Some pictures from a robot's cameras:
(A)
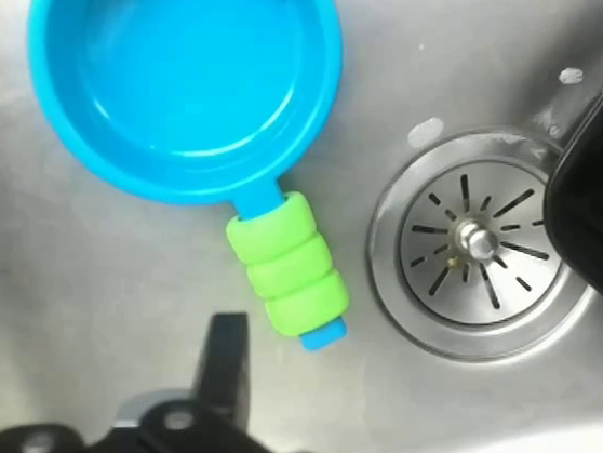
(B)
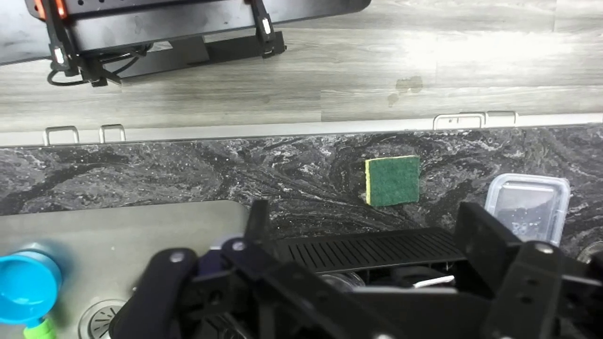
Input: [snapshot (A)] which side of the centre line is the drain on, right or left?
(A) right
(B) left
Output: A
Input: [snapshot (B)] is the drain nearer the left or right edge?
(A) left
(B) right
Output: A
